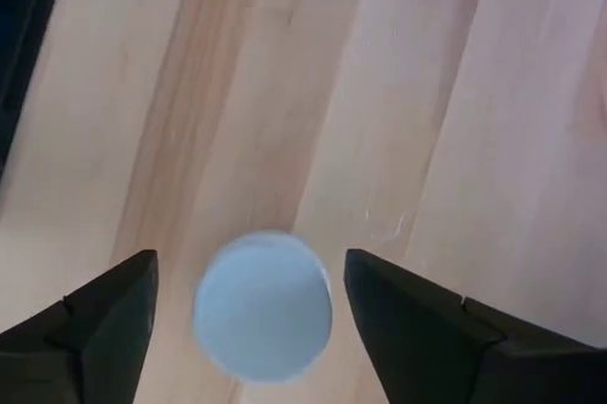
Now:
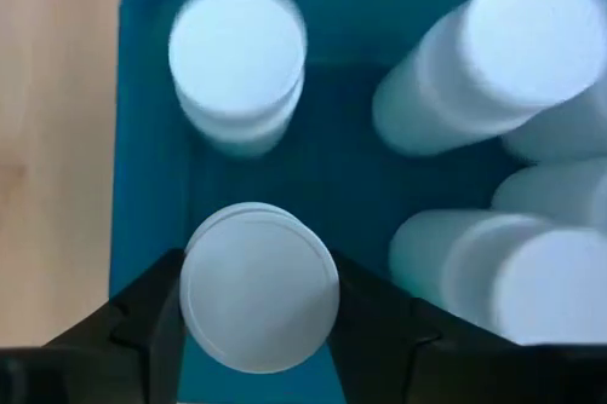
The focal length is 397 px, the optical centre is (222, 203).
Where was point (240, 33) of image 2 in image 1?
out of view
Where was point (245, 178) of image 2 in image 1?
out of view
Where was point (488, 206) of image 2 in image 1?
out of view
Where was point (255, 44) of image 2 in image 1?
out of view
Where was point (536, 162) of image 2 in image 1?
out of view
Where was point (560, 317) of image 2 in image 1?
out of view
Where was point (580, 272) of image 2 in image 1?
out of view
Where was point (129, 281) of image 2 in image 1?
on the gripper
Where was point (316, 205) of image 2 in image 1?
out of view
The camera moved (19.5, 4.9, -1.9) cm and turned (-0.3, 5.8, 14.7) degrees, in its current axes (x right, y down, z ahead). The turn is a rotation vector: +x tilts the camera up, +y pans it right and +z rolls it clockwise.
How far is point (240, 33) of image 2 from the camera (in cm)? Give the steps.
Same point in image 1: out of view, so can't triangulate
Depth ≈ 11.0 cm
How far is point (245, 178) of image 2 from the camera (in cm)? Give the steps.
Same point in image 1: out of view, so can't triangulate
Depth ≈ 17.6 cm
